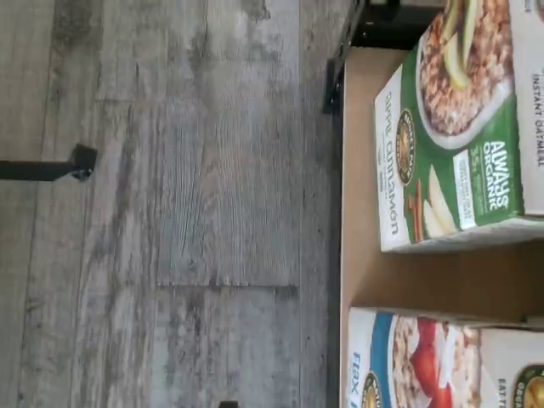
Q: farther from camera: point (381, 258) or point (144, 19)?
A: point (144, 19)
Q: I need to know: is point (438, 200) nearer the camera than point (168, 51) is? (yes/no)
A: yes
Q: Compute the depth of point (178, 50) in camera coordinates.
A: 51.2 cm
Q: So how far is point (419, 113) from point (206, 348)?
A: 28.3 cm
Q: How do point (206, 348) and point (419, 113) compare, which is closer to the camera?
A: point (419, 113)
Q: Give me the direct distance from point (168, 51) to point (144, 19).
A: 4.2 cm
